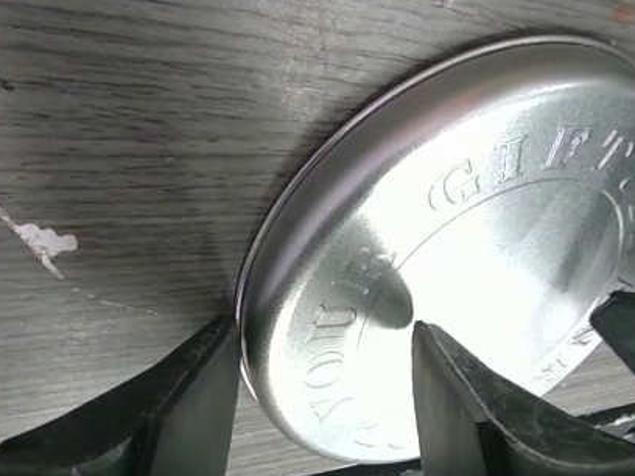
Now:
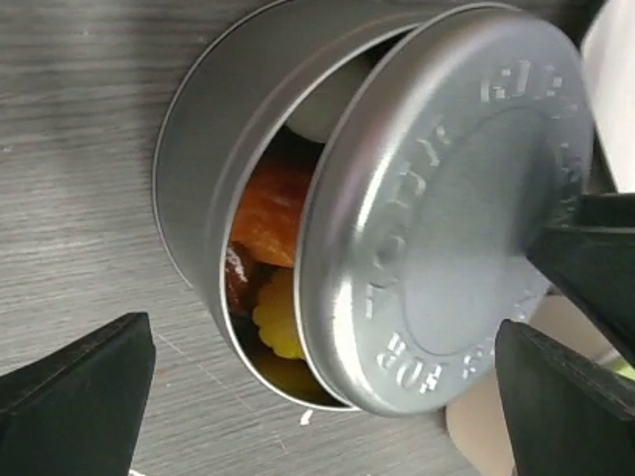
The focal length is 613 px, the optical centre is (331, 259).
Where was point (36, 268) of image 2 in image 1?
out of view
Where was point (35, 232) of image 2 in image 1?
out of view
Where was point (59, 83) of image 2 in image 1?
out of view
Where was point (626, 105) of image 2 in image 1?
out of view
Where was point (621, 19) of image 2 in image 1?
out of view
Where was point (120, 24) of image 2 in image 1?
out of view
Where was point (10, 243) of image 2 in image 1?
out of view
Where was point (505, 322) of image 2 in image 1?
on the gripper
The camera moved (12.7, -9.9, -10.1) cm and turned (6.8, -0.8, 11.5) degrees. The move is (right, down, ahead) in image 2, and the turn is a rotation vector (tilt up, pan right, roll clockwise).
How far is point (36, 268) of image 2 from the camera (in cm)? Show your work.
In image 1: out of view, so can't triangulate
Depth by eye ≈ 20.4 cm
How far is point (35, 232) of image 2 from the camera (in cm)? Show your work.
In image 1: out of view, so can't triangulate
Depth by eye ≈ 19.9 cm
